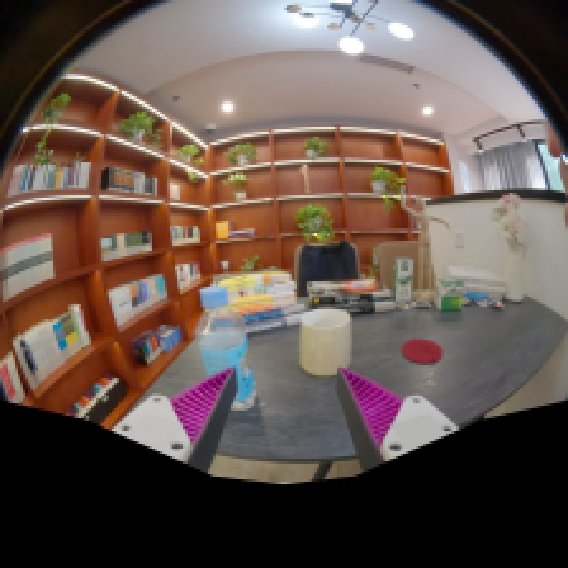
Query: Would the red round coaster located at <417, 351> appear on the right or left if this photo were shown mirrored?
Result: Left.
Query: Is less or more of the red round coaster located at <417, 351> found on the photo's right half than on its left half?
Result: More.
